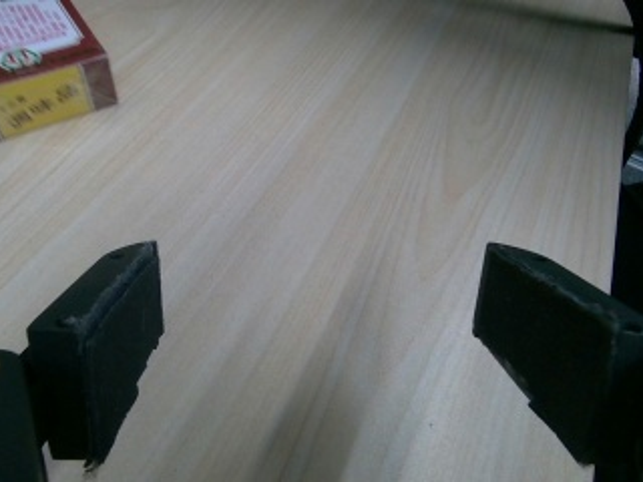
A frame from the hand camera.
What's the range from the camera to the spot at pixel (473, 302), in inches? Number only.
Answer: 6.5
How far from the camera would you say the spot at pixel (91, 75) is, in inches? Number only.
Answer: 6.3
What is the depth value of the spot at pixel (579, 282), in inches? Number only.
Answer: 3.2
